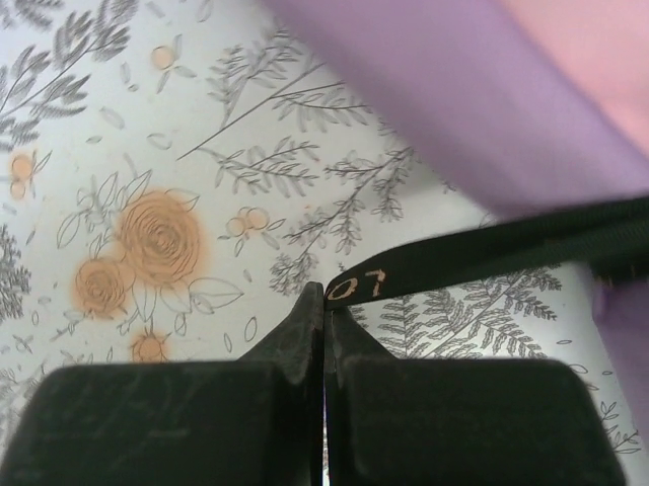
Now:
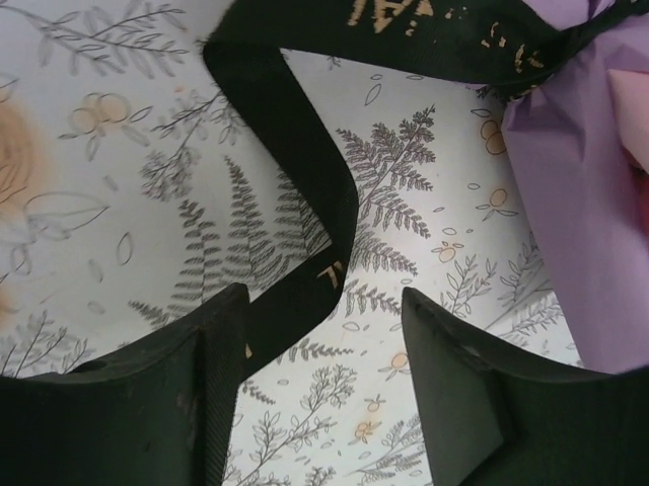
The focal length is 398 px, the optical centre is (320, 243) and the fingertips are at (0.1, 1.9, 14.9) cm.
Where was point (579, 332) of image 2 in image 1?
out of view
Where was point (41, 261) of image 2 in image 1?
[193, 328]
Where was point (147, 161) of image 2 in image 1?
[276, 261]
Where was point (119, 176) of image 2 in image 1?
[254, 271]
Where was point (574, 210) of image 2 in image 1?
out of view
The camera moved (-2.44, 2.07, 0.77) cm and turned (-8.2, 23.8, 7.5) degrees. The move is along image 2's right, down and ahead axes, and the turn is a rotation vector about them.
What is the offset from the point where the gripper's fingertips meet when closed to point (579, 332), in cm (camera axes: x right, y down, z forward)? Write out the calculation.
In image 1: out of view, so can't triangulate
Depth ~ 15.4 cm
Right of the camera = (x - centre x) * depth / focal length = (579 - 320) * 15.4 / 398 = 10.0 cm
Down from the camera = (y - centre y) * depth / focal length = (332 - 243) * 15.4 / 398 = 3.4 cm
Offset = (right, down, depth) - fingertips = (10.0, 3.4, 15.4) - (0.1, 1.9, 14.9) = (9.9, 1.5, 0.5) cm
Between the fingers? no
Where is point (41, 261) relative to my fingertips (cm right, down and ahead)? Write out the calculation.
In image 1: (193, 328)
Lens distortion: small
Without the rotation = (193, 328) rotated by (8.2, -23.8, -7.5) degrees = (-11, 315)
Shift in y = 315 - 261 = 54 px
Pixels from centre = 315 - 243 = 72 px
Depth = (focal length * move down - pixels from centre * move ahead) / shift = (398 * 2.07 - 72 * 0.77) / 54 = (823.86 - 55.44) / 54 = 768.42 / 54 = 14.2 cm
Right of the camera ~ -10.1 cm
Down from the camera ~ 0.6 cm
Offset = (right, down, depth) - fingertips = (-10.1, 0.6, 14.2) - (0.1, 1.9, 14.9) = (-10.2, -1.3, -0.7) cm
Between the fingers? no
